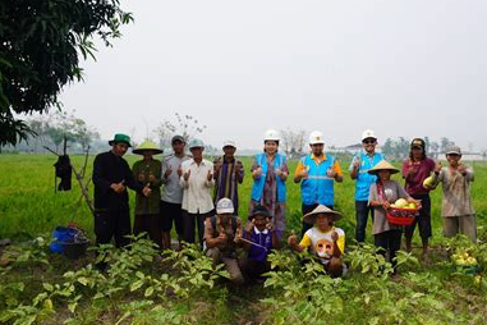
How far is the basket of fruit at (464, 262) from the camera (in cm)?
502.7
